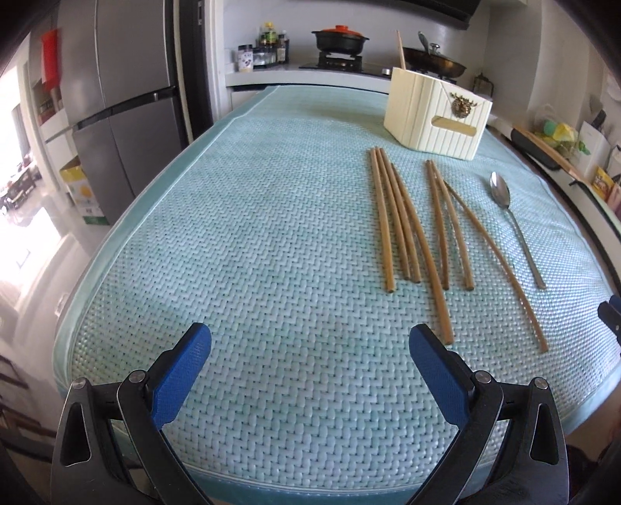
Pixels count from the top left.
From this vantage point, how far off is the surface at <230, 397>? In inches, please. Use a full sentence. The z-distance from the camera to the surface at <230, 397> is 4.2 inches.
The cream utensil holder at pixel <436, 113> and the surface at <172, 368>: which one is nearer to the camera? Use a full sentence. Of the cream utensil holder at pixel <436, 113> and the surface at <172, 368>, the camera is closer to the surface at <172, 368>.
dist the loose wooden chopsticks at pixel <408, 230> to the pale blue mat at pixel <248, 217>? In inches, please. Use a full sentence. The distance from the loose wooden chopsticks at pixel <408, 230> to the pale blue mat at pixel <248, 217> is 5.5 inches.
